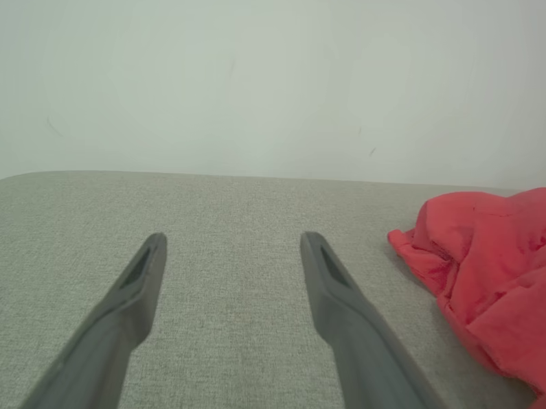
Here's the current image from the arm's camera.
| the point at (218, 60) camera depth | 21.8 inches |
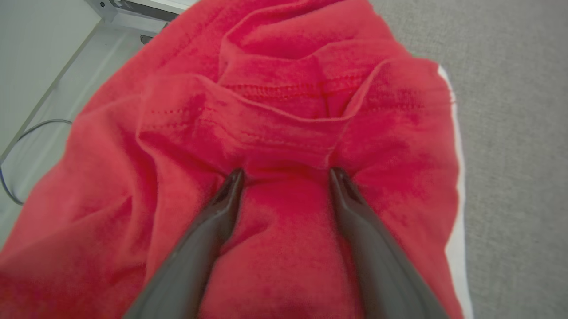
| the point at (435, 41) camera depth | 4.2 inches |
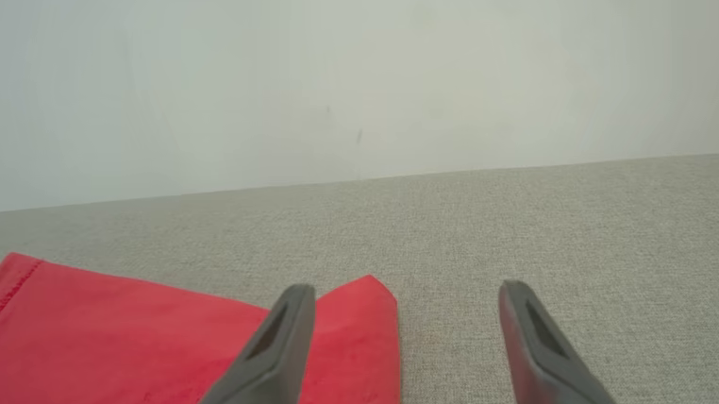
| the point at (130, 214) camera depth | 17.6 inches |
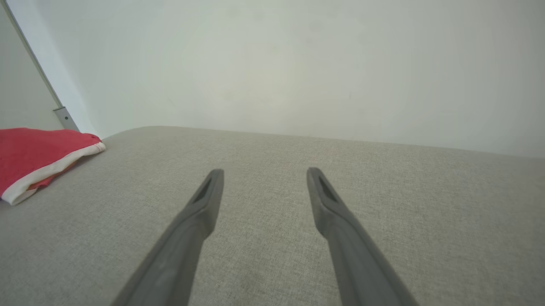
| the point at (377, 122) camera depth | 17.3 inches |
